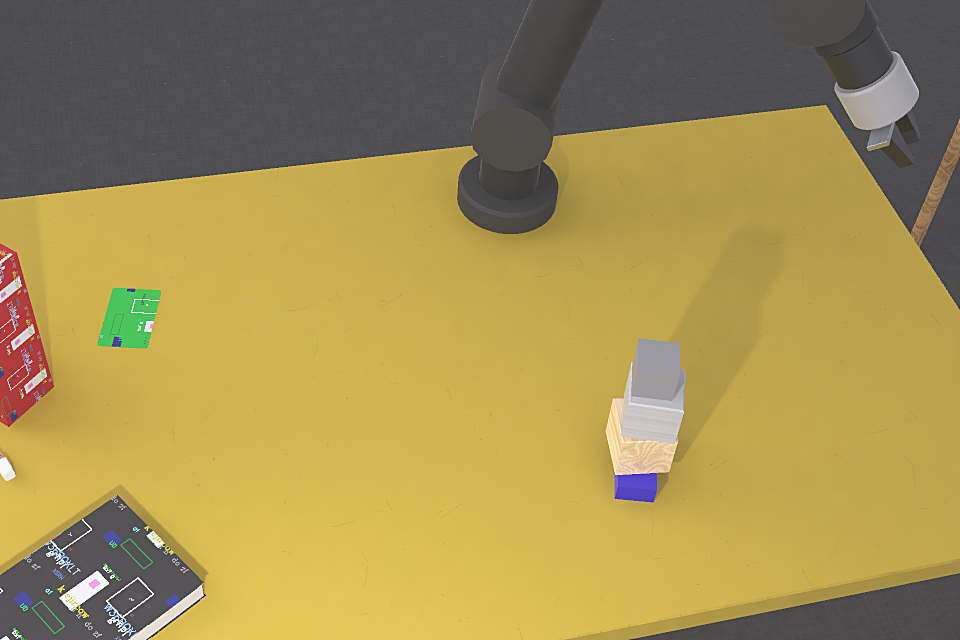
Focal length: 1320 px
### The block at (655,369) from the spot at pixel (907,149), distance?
0.45 m

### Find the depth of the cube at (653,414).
1.25 m

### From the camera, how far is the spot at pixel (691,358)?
1.46 m

